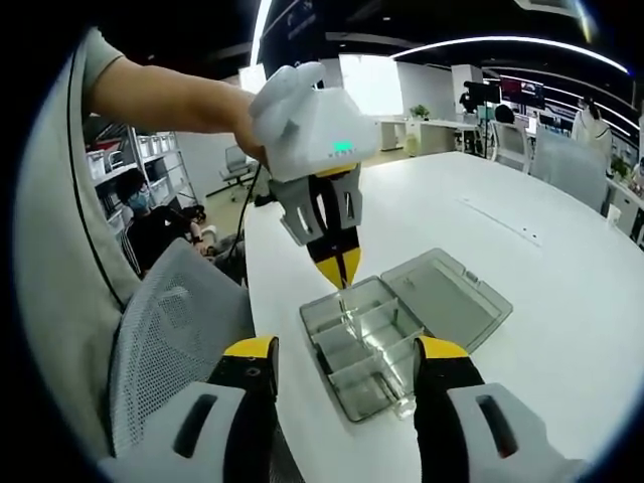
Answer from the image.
I'd like the distance from the camera to point (468, 175).
70.0 cm.

Tell me if point (389, 116) is nearer to the camera than 600 cm.
Yes.

Distance from point (330, 329) to point (277, 304)?
14.5 cm.

In this picture, how far from the camera is point (330, 329)?
22.3 cm.

What's the straight distance from point (425, 136) over to point (367, 227)?
385.5 cm.

